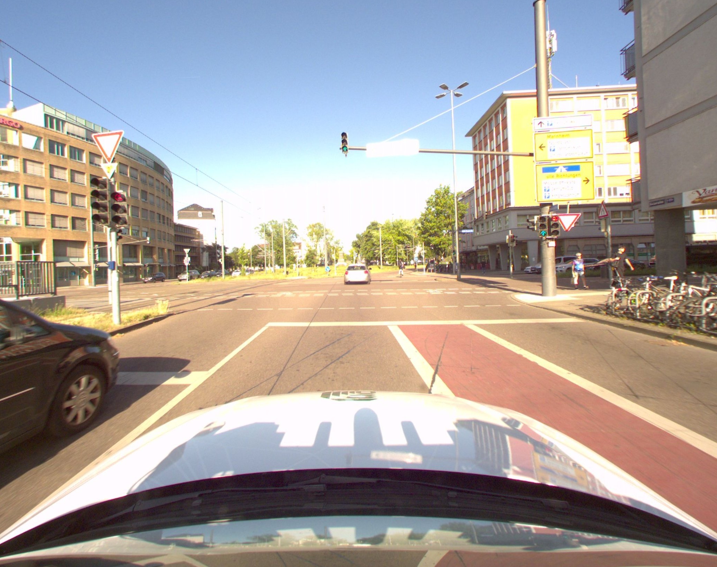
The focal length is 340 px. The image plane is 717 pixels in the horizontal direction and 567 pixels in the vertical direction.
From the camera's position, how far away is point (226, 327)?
26.9 ft

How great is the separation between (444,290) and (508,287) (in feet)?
12.4

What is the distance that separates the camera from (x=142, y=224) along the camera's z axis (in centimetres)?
6174

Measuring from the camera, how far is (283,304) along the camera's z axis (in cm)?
1252

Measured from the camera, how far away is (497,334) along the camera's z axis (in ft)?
23.4

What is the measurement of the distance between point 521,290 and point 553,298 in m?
3.83

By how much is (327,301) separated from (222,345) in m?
6.94

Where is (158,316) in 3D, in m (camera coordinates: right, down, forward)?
(-5.54, 0.91, 9.15)

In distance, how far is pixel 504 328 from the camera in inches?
307

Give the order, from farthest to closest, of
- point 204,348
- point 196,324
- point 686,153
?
point 686,153 → point 196,324 → point 204,348

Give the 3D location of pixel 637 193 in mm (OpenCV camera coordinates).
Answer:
(11647, -3730, 14461)

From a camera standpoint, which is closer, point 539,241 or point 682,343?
point 682,343

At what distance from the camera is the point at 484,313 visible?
9.88 m

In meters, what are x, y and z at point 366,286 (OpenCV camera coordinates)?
(0.42, 0.13, 20.72)

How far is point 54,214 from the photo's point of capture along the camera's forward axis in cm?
4549

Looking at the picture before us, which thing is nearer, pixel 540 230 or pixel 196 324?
pixel 196 324

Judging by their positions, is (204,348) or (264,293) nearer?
(204,348)

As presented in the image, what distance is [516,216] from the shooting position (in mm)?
43012

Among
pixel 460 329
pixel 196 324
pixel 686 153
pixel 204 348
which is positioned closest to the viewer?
pixel 204 348

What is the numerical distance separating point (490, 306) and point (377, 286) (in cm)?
957

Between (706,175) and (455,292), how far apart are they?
361 inches

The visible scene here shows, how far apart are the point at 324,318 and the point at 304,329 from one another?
4.65 feet

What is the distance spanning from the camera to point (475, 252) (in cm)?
7551
